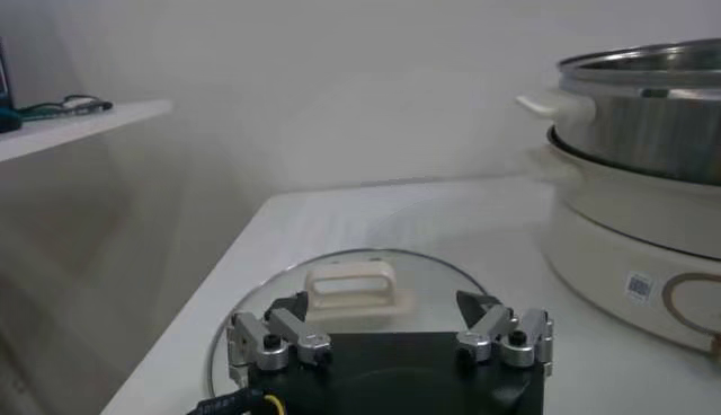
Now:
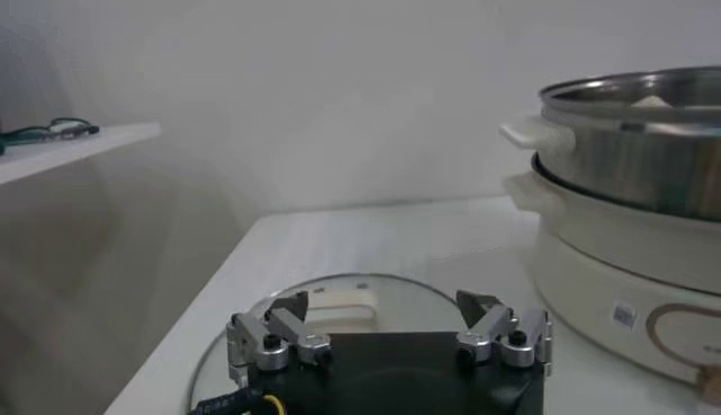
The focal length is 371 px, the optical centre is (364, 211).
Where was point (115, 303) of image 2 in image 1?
[128, 282]
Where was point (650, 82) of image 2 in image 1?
[672, 55]
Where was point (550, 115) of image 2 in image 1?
[568, 85]
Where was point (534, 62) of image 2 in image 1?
[549, 37]
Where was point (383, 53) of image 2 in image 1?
[395, 29]
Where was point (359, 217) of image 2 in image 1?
[370, 195]
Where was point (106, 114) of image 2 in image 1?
[116, 90]
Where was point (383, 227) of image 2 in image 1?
[394, 205]
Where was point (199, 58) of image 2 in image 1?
[209, 34]
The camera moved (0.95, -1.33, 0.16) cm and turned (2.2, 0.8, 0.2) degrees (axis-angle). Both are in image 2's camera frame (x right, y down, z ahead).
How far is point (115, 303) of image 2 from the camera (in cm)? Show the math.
Same point in image 1: (128, 282)
Lens distortion: small
Corrected for the turn = (128, 282) rotated by (-2.2, -0.8, -0.2) degrees = (119, 298)
Shift in y = 298 - 303 = -5 px, too small to triangulate
Depth ~ 85.2 cm
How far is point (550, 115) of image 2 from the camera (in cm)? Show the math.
Same point in image 1: (568, 85)
Lens distortion: small
Corrected for the turn = (568, 85) rotated by (-2.2, -0.8, -0.2) degrees = (558, 101)
Shift in y = 101 - 115 = -14 px
Pixels from centre = 101 - 211 = -110 px
Depth = (focal length * move down - pixels from centre * move ahead) / shift = (371 * (-1.33) - (-110) * 0.16) / (-14) = (-493.43 - (-17.6)) / (-14) = -475.83 / (-14) = 34.0 cm
